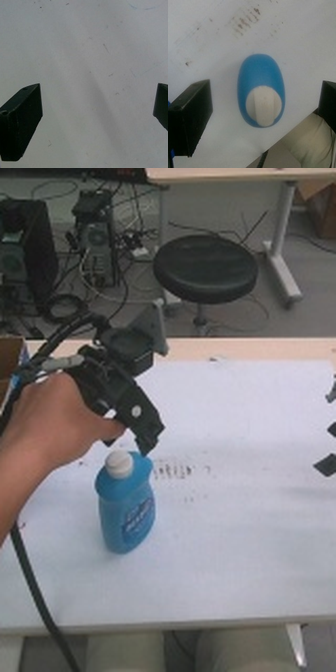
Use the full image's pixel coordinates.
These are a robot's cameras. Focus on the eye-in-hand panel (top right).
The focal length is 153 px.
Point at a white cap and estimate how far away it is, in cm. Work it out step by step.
Location: (263, 105)
Edges: (248, 94), (278, 115)
Size in pixels = √((278 - 248)² + (115 - 94)²) = 37 px
Real size ≈ 3.3 cm
Distance = focal length × real size / size in pixels = 153 × 3.3 / 37 = 13.6 cm
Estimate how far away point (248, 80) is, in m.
0.158
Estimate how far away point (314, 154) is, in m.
0.433
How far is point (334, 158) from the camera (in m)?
0.422
